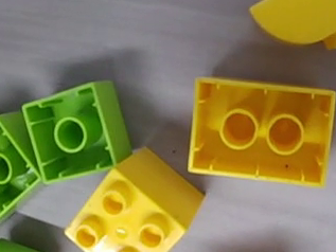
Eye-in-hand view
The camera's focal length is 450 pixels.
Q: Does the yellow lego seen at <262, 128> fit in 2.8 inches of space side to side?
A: Yep
